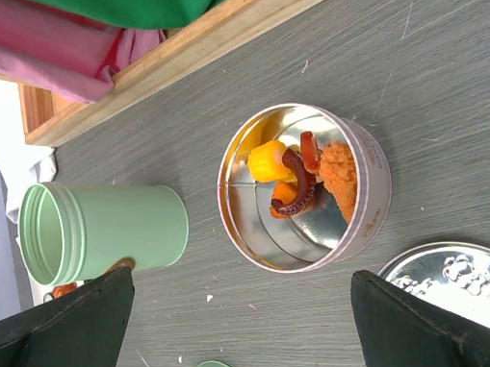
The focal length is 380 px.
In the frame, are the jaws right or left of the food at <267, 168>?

Left

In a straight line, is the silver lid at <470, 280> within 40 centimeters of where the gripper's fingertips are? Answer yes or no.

Yes

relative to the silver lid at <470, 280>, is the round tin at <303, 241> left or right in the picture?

Left

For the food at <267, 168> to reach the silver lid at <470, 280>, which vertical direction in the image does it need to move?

Down

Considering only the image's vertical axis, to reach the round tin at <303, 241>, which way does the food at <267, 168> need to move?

Down

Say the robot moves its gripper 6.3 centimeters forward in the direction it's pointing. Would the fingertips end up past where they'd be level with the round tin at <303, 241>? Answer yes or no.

No

